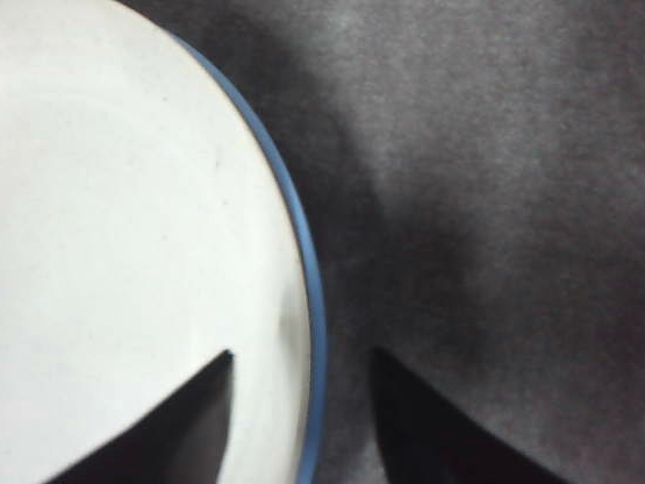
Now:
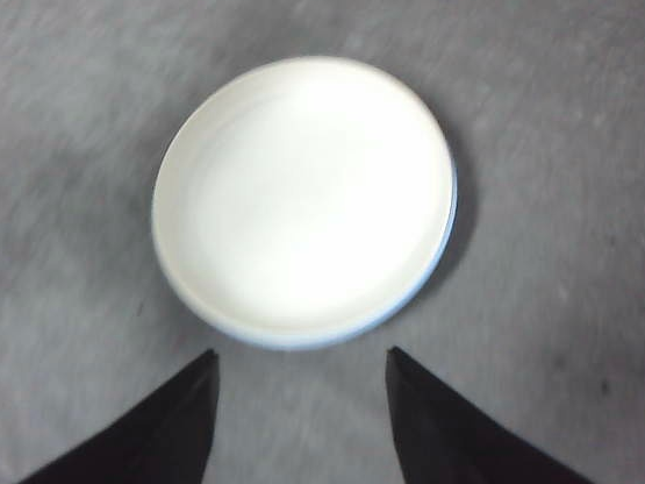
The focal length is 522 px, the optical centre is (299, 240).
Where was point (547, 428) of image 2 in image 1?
out of view
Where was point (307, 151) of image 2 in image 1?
[21, 209]
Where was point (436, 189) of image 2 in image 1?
[267, 248]
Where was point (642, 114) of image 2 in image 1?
out of view
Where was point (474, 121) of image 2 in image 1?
[323, 26]
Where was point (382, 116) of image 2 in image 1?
[120, 90]
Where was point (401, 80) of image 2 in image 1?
out of view
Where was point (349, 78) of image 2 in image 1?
[17, 27]
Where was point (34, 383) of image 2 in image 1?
out of view
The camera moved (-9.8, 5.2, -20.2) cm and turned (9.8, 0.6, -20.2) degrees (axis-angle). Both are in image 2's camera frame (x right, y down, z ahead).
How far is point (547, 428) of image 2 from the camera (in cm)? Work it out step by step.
Same point in image 1: out of view, so can't triangulate
Depth by eye: about 28.1 cm
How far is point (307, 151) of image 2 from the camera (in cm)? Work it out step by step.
Same point in image 1: (21, 209)
Lens distortion: small
Without the rotation = (21, 209) rotated by (-9.8, -0.6, 20.2) degrees = (29, 202)
Disparity in x = 29 - 307 = -278 px
Pixels from centre = 29 - 299 = -270 px
Depth = (focal length * move right - pixels from centre * move ahead) / disparity = (522 * (-9.8) - (-270) * (-20.2)) / (-278) = (-5115.6 - 5454) / (-278) = -10569.6 / (-278) = 38.0 cm
